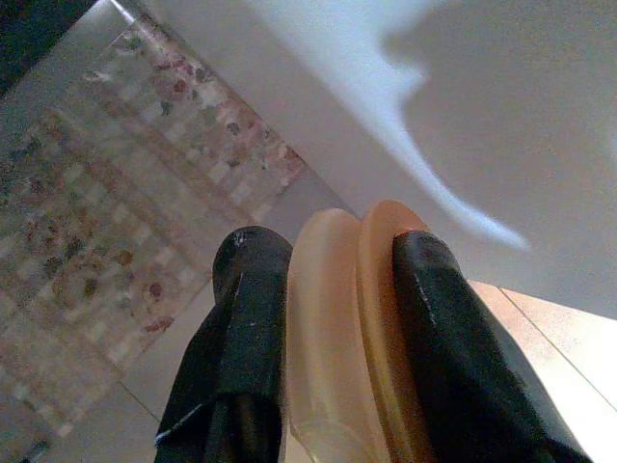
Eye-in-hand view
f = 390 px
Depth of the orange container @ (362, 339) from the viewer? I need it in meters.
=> 0.068 m
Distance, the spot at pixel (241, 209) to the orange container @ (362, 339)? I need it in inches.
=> 24.0 in
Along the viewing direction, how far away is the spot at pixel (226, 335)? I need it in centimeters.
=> 6.1 cm
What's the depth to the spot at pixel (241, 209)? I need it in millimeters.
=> 662 mm
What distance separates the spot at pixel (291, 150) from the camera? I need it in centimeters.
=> 65.9 cm
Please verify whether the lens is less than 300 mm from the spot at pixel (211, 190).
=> nope
